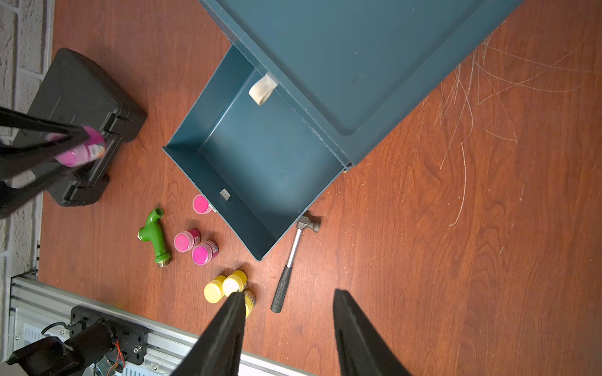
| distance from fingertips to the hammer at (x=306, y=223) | 24.9 cm |
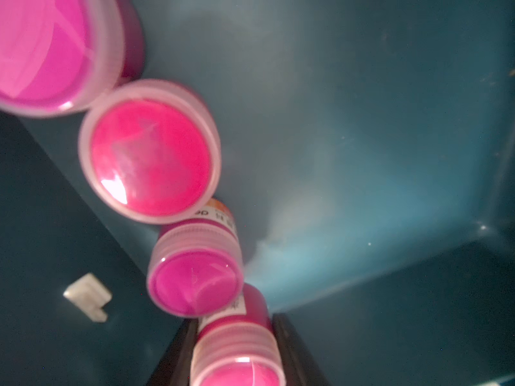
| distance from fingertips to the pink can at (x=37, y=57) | 10.1 cm |
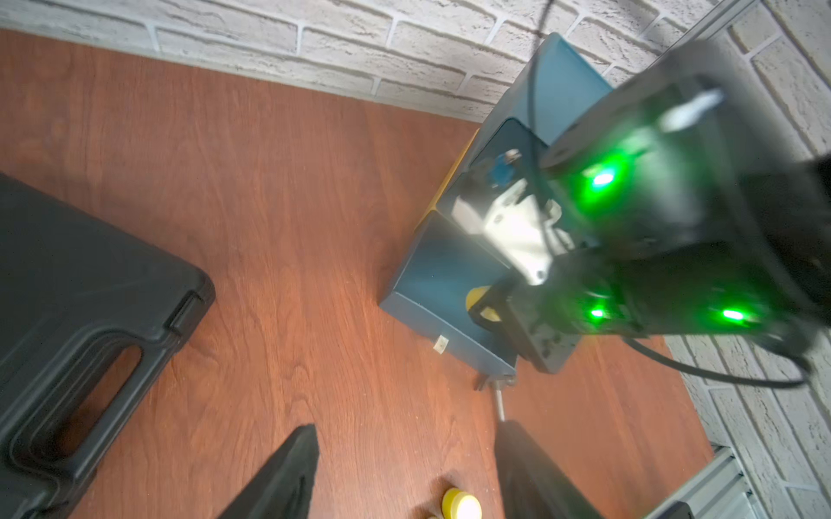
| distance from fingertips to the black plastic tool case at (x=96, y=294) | 28.6 cm |
